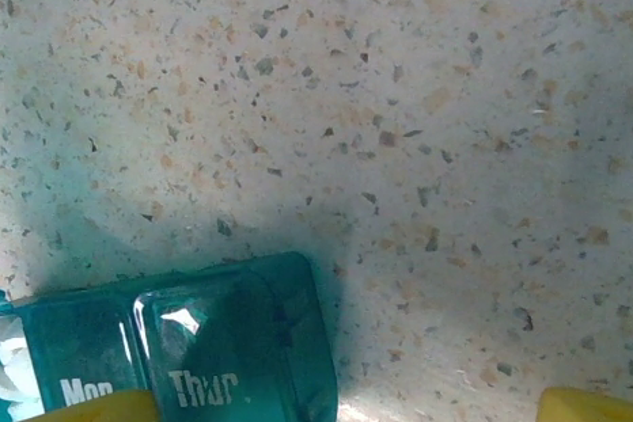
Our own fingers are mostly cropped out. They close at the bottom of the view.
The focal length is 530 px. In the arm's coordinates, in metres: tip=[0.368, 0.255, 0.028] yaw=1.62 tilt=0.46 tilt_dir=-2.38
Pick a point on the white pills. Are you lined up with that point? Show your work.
White pills: pixel (8, 379)
Going straight down, the gripper lands at: (372, 377)
Gap right in the image: about -0.076 m
Gap up in the image: about -0.002 m
Image right, in the arm's axes = (cos(yaw), sin(yaw)) = (cos(1.62), sin(1.62)) = (-0.049, 0.999)
Image up, in the arm's axes = (-sin(yaw), cos(yaw)) = (-0.999, -0.049)
Move = gap right * image right + gap up * image up = -0.076 * (-0.049, 0.999) + (-0.002) * (-0.999, -0.049) = (0.006, -0.076) m
Target = tip + move = (0.368, 0.255) + (0.006, -0.076) = (0.374, 0.179) m
Length of the move = sqrt(0.006^2 + (-0.076)^2) = 0.076 m
Lined up (within 0.02 m)? 0.076 >= 0.02, so no
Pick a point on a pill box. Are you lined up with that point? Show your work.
Pill box: pixel (194, 383)
Going straight down, the gripper lands at: (372, 377)
Gap right in the image: about -0.026 m
Gap up in the image: about 0.005 m
Image right, in the arm's axes = (cos(yaw), sin(yaw)) = (cos(1.62), sin(1.62)) = (-0.049, 0.999)
Image up, in the arm's axes = (-sin(yaw), cos(yaw)) = (-0.999, -0.049)
Move = gap right * image right + gap up * image up = -0.026 * (-0.049, 0.999) + 0.005 * (-0.999, -0.049) = (-0.004, -0.026) m
Target = tip + move = (0.368, 0.255) + (-0.004, -0.026) = (0.364, 0.229) m
Length of the move = sqrt((-0.004)^2 + (-0.026)^2) = 0.026 m
Lined up (within 0.02 m)? 0.026 >= 0.02, so no
